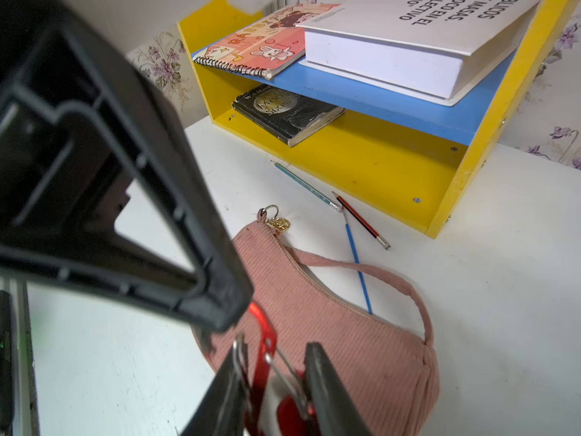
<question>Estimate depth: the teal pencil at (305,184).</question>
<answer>410 millimeters</answer>
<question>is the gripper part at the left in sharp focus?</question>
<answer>No, the dark gripper part at the left looks a bit blurry.</answer>
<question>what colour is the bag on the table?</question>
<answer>The bag is a dusty pink.</answer>
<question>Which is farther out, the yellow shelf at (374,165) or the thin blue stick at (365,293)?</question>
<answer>the yellow shelf</answer>
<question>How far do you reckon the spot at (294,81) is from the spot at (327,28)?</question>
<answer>69 millimeters</answer>
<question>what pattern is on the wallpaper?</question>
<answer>purple flowers</answer>
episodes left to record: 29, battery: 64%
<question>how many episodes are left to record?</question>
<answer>29 episodes</answer>
